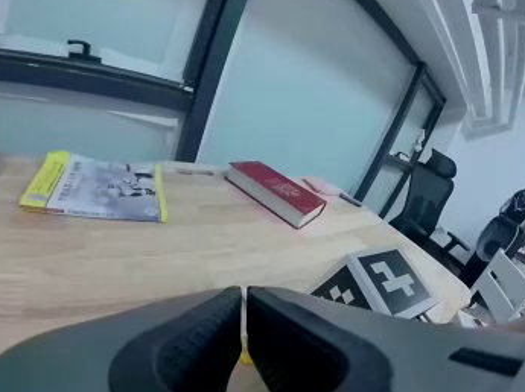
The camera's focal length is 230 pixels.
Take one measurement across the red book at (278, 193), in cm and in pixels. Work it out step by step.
Real size ≈ 28.1 cm
Edges: (233, 163), (314, 217)
Size in pixels = √((314 − 233)² + (217 − 163)²) = 97 px
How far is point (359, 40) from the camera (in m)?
1.25
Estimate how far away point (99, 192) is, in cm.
40.2
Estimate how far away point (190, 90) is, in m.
0.89
